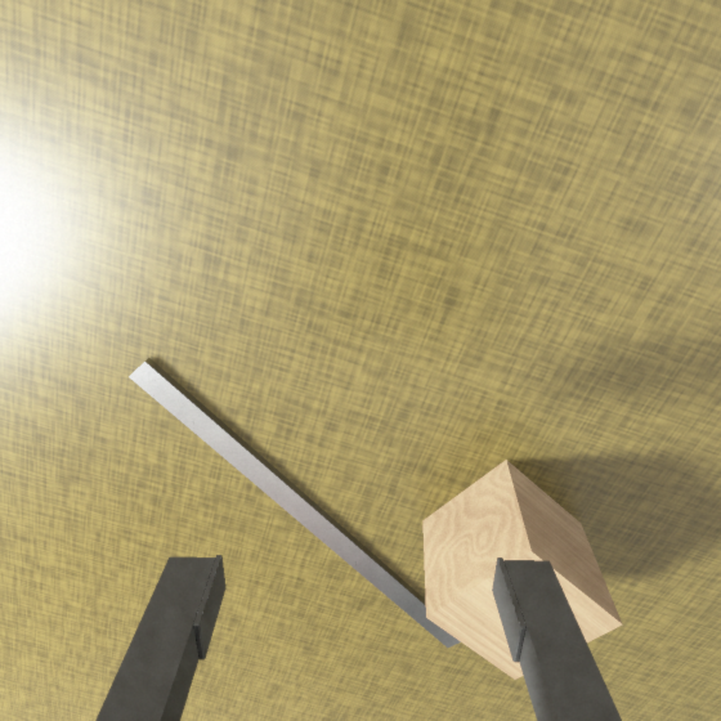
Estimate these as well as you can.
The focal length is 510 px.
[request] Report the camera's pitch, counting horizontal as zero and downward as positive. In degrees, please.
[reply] 63
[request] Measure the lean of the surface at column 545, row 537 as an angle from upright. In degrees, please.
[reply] 0
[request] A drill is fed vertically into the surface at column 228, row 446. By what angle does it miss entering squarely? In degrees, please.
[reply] 1
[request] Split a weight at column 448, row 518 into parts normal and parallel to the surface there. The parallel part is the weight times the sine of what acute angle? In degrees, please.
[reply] 90
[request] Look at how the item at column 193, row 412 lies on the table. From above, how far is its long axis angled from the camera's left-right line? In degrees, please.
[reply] 48
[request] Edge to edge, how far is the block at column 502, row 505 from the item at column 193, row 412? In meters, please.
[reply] 0.03
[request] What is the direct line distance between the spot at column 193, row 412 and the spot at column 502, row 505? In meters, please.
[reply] 0.11
